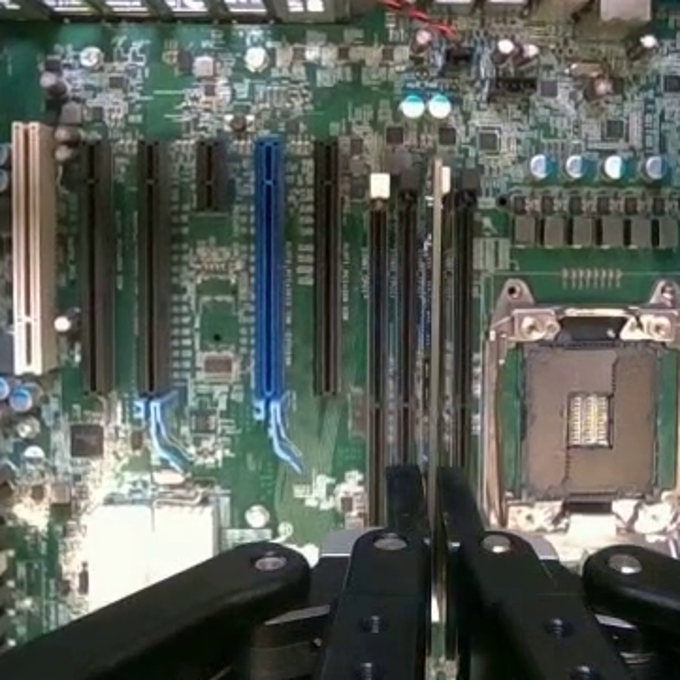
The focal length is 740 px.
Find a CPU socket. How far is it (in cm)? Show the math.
Pixel: (594, 419)
Edge pixels: (590, 347), (590, 498)
Apparent span = 498 - 347 = 151 px
Real span: about 5.5 cm
Distance = focal length * real span / apparent span = 740 * 5.5 / 151 = 27.0 cm
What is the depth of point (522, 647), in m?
0.080
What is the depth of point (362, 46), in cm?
26.5
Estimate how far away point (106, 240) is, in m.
0.260
